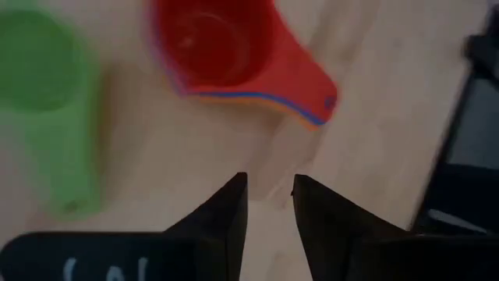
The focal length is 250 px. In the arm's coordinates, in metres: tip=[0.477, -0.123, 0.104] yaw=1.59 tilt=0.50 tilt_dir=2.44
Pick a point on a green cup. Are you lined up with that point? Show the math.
Green cup: at (49, 72)
Going straight down, the gripper lands at: (220, 169)
Gap right in the picture ≈ -0.113 m
Gap up in the picture ≈ 0.063 m
Picture right, in the arm's axes = (cos(yaw), sin(yaw)) = (cos(1.59), sin(1.59)) = (-0.019, 1.000)
Picture up, in the arm's axes = (-sin(yaw), cos(yaw)) = (-1.000, -0.019)
Move = gap right * picture right + gap up * picture up = -0.113 * (-0.019, 1.000) + 0.063 * (-1.000, -0.019) = (-0.061, -0.114) m
Target = tip + move = (0.477, -0.123) + (-0.061, -0.114) = (0.416, -0.237) m
Length of the move = sqrt((-0.061)^2 + (-0.114)^2) = 0.129 m
Lined up (within 0.02 m)? 0.129 >= 0.02, so no
